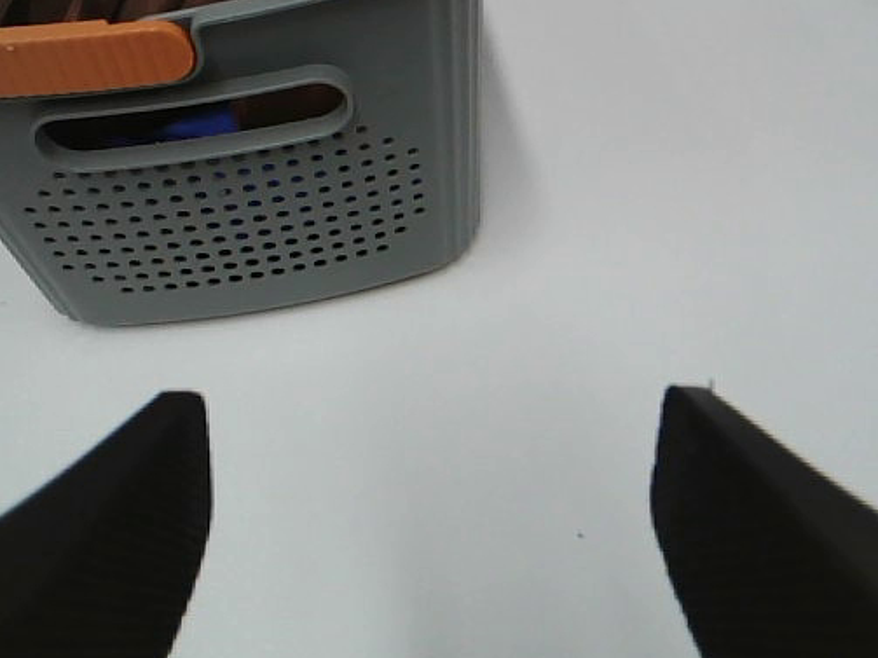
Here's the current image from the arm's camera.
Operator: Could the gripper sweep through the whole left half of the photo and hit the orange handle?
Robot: yes
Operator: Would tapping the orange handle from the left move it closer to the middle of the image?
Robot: yes
